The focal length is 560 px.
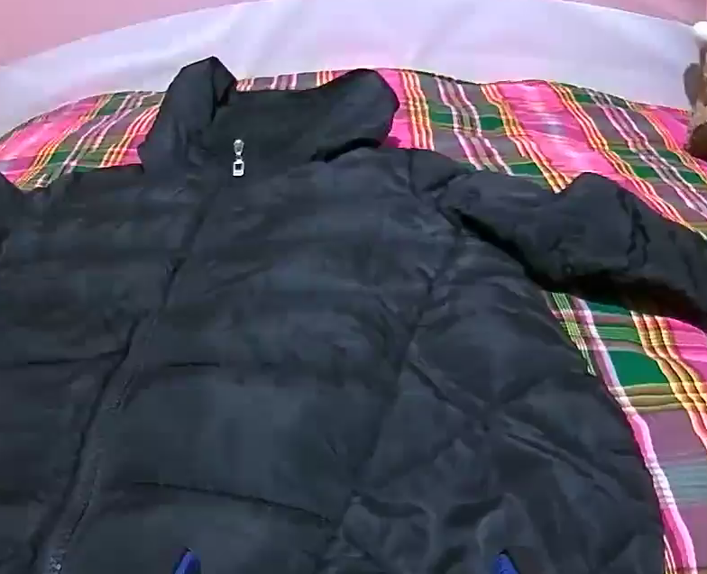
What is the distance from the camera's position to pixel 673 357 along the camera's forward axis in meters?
0.335

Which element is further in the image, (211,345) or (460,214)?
(460,214)

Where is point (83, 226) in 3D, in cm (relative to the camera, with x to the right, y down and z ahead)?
(-22.6, -6.1, 43.4)

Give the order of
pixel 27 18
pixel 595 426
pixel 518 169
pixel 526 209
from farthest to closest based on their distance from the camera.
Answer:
1. pixel 27 18
2. pixel 518 169
3. pixel 526 209
4. pixel 595 426

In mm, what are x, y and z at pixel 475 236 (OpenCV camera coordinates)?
(91, -40, 412)

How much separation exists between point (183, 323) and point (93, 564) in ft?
0.513

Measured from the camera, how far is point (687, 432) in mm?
270

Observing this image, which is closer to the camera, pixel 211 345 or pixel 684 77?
pixel 211 345

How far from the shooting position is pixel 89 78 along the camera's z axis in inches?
37.77

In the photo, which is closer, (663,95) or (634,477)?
(634,477)

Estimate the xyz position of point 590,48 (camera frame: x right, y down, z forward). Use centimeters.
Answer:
(41.9, -45.7, 88.6)

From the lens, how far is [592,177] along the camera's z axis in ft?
1.506

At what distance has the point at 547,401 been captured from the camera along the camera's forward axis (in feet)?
0.807

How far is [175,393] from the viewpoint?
255 mm

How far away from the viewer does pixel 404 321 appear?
313 mm

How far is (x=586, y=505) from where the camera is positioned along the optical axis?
0.194 metres

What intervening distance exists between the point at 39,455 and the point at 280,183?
13.00 inches

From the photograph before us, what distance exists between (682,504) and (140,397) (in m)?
0.276

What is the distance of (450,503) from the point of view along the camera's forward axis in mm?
209

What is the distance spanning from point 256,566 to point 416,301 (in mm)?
189

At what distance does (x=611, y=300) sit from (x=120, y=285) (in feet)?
1.144

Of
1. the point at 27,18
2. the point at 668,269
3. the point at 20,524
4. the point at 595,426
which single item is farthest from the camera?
the point at 27,18

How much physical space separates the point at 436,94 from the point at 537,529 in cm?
79.3
